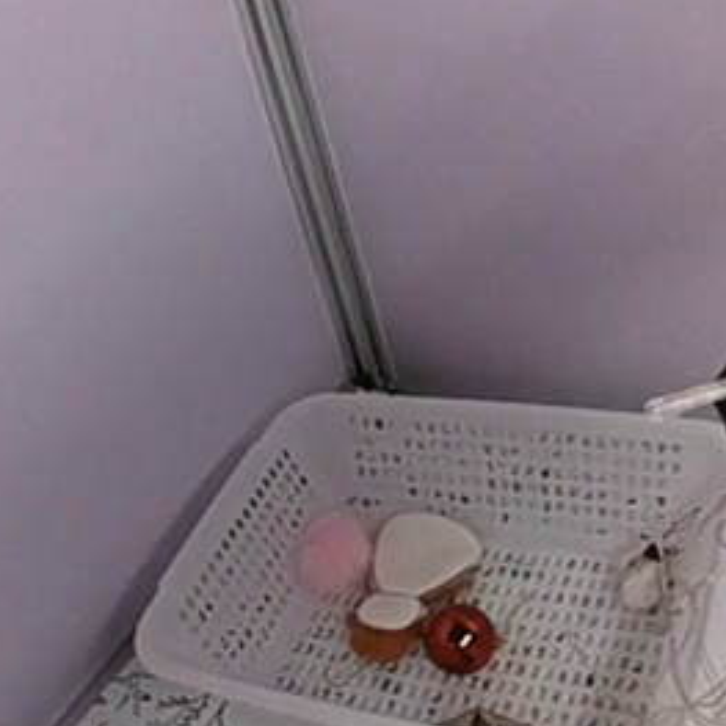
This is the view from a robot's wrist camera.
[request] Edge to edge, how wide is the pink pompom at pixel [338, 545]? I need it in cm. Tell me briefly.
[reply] About 5.0 cm, judging by the image.
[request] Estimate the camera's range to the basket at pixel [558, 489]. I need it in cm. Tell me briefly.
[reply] 66.0 cm, roughly.
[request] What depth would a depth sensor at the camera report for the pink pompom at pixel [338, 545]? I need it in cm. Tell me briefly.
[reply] 67.0 cm or so.
